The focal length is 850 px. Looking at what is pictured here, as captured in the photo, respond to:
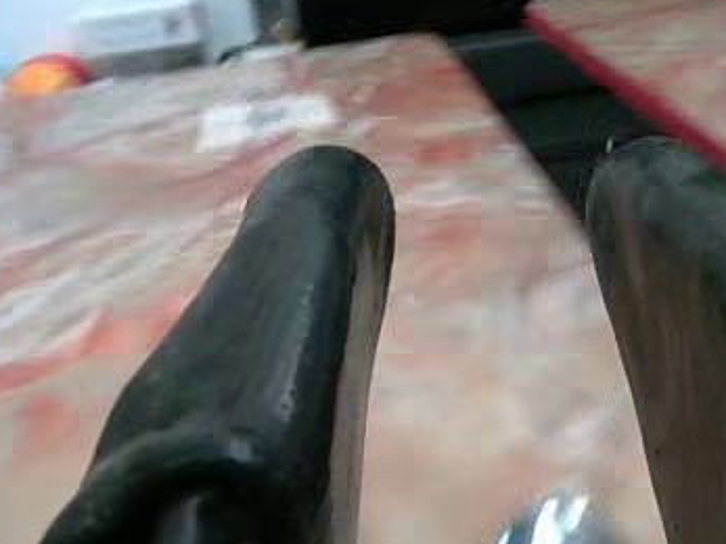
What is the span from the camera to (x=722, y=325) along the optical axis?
63 mm

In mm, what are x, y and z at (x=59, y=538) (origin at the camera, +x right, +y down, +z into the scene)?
(-24, 21, 68)

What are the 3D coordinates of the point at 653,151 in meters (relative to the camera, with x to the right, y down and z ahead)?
(0.032, -0.013, 0.090)

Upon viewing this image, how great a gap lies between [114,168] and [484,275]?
30.4 centimetres

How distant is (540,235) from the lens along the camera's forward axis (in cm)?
39.3

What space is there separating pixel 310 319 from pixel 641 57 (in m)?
0.57

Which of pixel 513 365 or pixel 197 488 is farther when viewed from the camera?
pixel 513 365

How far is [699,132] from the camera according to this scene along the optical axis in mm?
448

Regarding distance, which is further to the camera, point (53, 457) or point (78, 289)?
point (78, 289)

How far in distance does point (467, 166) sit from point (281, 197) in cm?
41.2

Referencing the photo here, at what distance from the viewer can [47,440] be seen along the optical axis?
1.025ft

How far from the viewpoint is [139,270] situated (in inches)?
16.77

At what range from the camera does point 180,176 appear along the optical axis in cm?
54.1

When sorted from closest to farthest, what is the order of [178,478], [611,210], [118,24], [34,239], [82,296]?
1. [178,478]
2. [611,210]
3. [82,296]
4. [34,239]
5. [118,24]

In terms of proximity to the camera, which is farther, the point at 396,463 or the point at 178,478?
the point at 396,463

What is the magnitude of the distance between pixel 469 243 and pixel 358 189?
12.38 inches

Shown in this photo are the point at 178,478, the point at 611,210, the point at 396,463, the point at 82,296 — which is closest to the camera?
the point at 178,478

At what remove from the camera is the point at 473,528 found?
234 millimetres

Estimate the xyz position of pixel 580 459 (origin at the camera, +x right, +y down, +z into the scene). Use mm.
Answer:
(67, 58, 251)

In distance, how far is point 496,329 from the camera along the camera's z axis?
1.065 ft

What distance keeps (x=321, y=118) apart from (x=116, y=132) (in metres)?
0.15

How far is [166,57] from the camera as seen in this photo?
117.3 cm

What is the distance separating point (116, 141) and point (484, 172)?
0.954 ft
